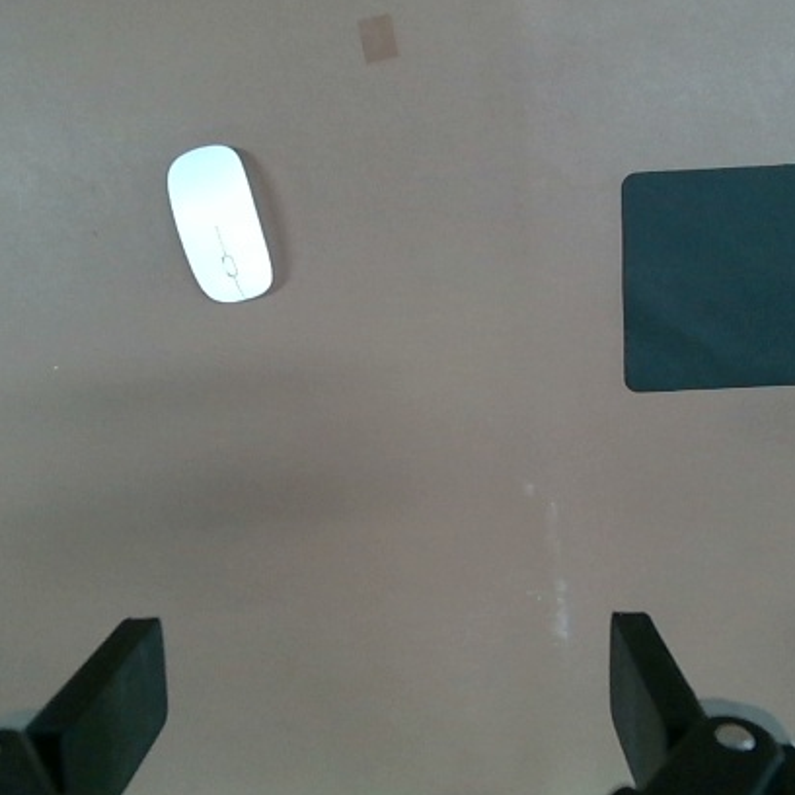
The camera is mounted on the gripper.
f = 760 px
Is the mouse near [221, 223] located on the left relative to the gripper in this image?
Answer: yes
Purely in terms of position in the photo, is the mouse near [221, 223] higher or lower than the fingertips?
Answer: The mouse near [221, 223] is higher in the photo.
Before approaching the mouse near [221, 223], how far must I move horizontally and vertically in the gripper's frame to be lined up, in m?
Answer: Move 0.147 m to the left and 0.115 m up.
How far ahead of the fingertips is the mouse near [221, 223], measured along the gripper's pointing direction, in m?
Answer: Looks like 0.391 m.
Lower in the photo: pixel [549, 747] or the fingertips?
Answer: In the photo, pixel [549, 747] appears lower than the fingertips.
